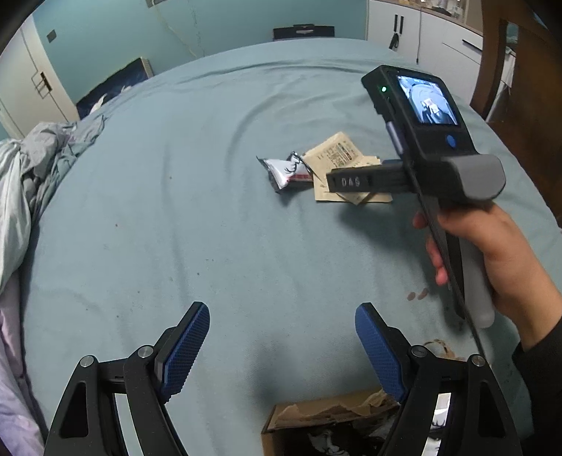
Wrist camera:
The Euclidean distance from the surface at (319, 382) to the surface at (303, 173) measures 21.3cm.
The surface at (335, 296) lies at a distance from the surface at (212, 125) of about 33.6cm.
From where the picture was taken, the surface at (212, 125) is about 35.5cm away.
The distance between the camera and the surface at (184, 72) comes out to 55.8cm.
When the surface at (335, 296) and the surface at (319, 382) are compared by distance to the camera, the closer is the surface at (319, 382).
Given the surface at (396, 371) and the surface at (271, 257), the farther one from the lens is the surface at (271, 257).
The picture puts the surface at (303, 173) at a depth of 25.0cm.
